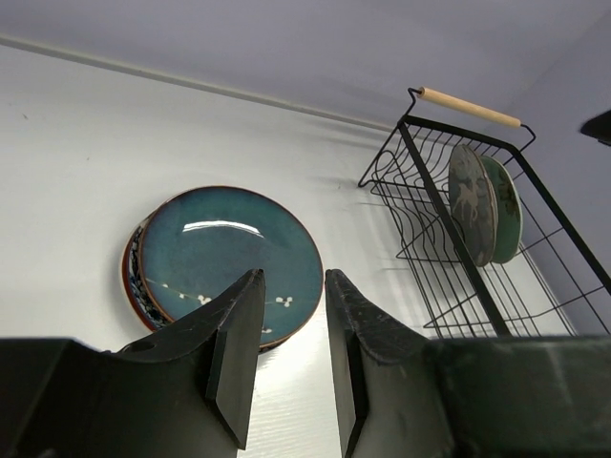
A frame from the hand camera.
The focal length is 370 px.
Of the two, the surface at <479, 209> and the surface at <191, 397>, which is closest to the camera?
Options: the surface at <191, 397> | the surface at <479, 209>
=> the surface at <191, 397>
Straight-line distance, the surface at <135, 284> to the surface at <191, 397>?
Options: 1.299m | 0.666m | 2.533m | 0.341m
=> 0.341m
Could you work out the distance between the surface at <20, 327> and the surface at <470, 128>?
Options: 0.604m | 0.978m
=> 0.978m
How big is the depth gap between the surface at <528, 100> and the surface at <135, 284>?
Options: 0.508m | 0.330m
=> 0.508m
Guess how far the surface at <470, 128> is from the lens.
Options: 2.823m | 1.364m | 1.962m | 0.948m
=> 0.948m
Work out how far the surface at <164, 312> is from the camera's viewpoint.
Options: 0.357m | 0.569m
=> 0.357m
